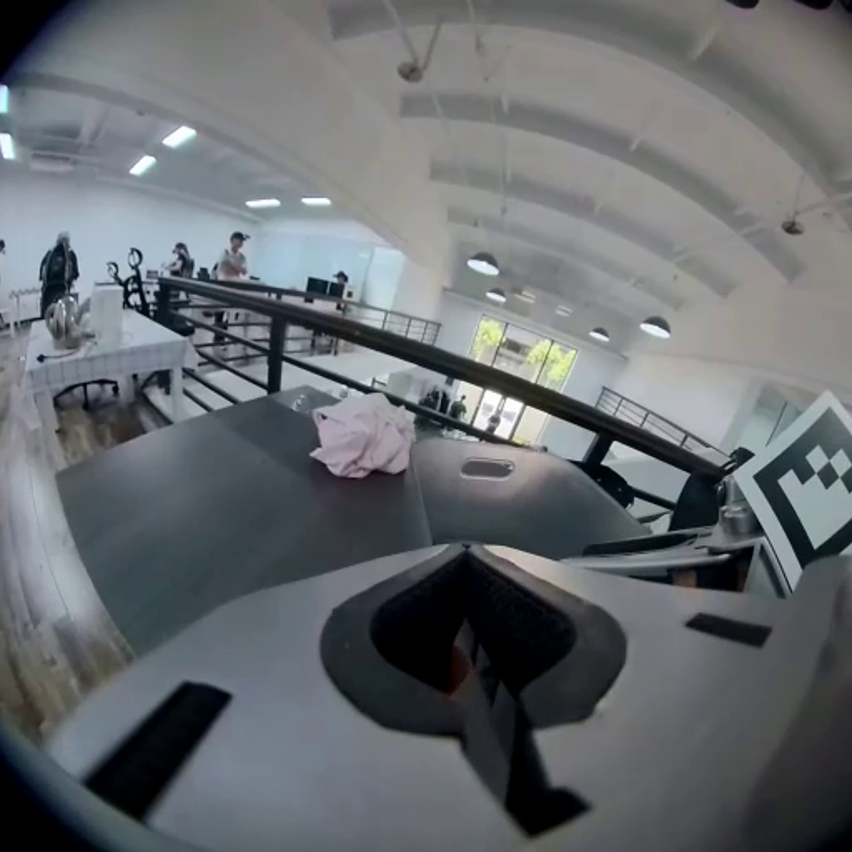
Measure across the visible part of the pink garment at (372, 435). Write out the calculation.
Physical size ≈ 24.4 cm
Endpoints: (318, 435), (415, 435)
Apparent size = 415 - 318 = 97 px
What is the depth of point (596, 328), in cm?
616.1
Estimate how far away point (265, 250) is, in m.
4.635
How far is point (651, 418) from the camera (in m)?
4.989
